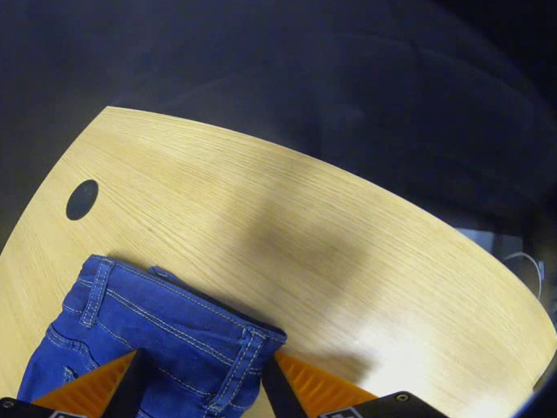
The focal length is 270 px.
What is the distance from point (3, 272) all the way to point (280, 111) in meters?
0.631

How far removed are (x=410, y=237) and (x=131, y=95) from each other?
42.4cm

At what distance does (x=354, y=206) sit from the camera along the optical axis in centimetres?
16.7

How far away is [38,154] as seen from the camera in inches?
9.51

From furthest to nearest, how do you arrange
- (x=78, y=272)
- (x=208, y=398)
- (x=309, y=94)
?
(x=309, y=94) > (x=78, y=272) > (x=208, y=398)

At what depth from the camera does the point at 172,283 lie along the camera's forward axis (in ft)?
0.498

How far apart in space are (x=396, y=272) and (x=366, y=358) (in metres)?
0.059

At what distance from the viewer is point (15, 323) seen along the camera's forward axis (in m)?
0.164

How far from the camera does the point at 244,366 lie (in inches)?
4.57

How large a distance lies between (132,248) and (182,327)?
9.3 centimetres

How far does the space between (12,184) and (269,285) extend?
1.241 ft

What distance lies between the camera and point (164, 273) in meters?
0.161

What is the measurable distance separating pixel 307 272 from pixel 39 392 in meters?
0.264

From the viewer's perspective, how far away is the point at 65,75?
22.0cm

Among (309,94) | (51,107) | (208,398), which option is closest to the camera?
(208,398)

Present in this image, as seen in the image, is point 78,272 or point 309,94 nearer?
point 78,272

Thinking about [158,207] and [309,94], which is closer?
[158,207]

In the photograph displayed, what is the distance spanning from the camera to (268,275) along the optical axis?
0.154m

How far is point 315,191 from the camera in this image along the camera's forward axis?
0.176 meters

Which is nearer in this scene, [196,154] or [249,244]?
[249,244]

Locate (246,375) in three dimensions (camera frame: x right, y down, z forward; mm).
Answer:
(-11, 103, 115)

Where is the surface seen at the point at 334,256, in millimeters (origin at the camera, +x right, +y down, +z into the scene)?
(35, 31, 153)

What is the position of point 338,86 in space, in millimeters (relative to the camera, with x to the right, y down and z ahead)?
(155, -309, 515)
